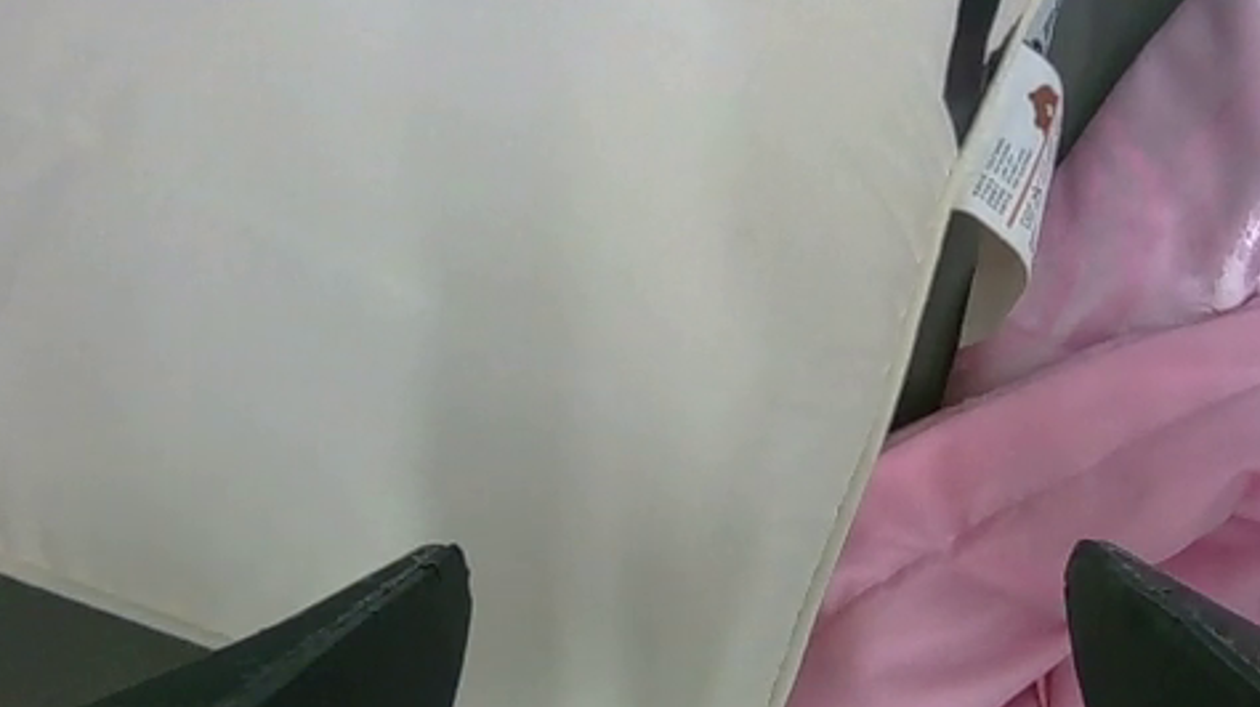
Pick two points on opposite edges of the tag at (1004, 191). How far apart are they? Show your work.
True span ≈ 7.6 cm
Edges: (971, 339), (1037, 52)
Span in pixels = √((1037 − 971)² + (339 − 52)²) = 294 px
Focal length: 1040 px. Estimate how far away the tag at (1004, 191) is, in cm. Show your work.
Distance = focal length × true span / span in pixels = 1040 × 7.6 / 294 = 26.9 cm
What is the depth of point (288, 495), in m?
0.190
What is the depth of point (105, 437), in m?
0.184
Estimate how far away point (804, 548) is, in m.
0.217
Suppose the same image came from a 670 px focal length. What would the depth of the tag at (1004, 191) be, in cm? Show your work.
Distance = focal length × true span / span in pixels = 670 × 7.6 / 294 = 17.3 cm
